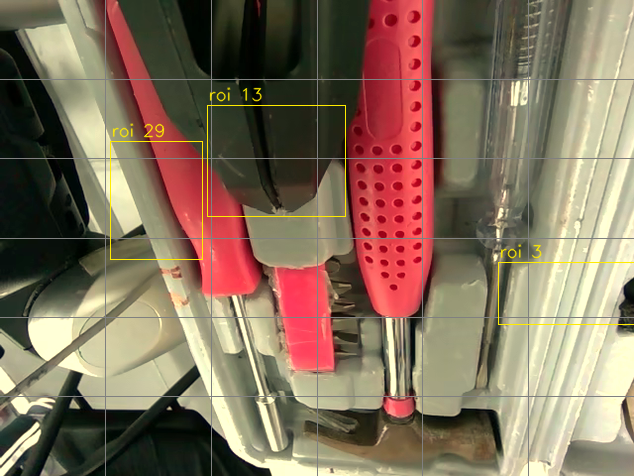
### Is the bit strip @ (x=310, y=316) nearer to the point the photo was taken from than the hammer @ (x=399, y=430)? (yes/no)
Yes.

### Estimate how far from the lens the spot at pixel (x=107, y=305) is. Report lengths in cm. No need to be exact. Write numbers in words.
Twenty-four centimetres.

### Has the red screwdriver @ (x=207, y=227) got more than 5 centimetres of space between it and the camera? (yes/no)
Yes.

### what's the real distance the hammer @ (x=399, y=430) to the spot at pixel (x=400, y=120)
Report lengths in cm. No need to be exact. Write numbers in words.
Twelve centimetres.

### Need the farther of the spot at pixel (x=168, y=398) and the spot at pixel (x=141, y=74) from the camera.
The spot at pixel (x=168, y=398).

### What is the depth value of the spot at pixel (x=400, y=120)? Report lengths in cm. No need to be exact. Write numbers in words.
Nine centimetres.

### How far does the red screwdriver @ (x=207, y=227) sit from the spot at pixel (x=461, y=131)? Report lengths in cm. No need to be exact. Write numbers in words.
Seven centimetres.

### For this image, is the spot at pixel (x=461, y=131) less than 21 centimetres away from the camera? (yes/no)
Yes.

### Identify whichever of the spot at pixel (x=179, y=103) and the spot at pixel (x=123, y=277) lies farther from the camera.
The spot at pixel (x=123, y=277).

